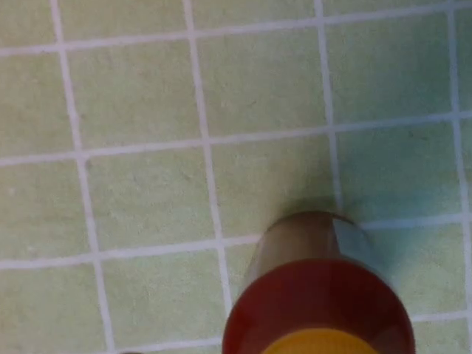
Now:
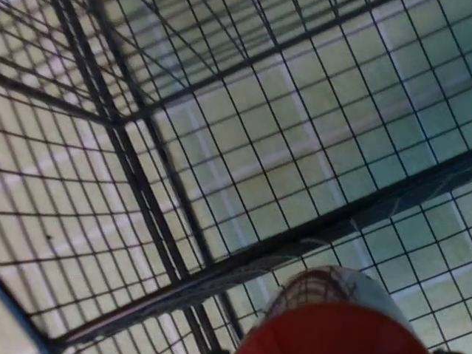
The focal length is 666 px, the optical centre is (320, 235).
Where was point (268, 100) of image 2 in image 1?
out of view
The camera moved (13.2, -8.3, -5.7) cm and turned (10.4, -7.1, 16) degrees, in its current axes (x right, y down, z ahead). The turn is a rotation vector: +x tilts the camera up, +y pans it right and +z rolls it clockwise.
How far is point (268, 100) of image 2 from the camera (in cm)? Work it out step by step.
Same point in image 1: out of view, so can't triangulate
Depth by eye ≈ 30.7 cm
